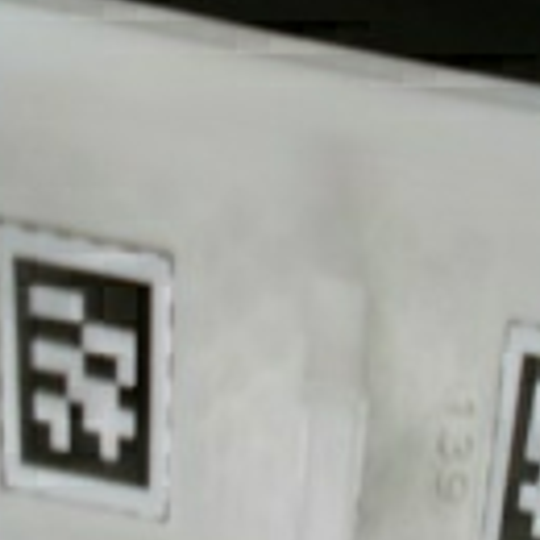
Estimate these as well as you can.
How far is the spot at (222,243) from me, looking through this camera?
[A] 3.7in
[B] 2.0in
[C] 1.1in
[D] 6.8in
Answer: A
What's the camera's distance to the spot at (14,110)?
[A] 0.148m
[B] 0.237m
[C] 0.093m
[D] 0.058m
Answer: C
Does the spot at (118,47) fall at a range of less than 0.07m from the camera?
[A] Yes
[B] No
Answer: B
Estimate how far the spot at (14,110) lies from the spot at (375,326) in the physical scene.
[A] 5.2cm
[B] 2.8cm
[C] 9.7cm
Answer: A
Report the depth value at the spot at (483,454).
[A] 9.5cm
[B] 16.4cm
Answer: A
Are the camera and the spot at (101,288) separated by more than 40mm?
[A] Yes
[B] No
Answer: A
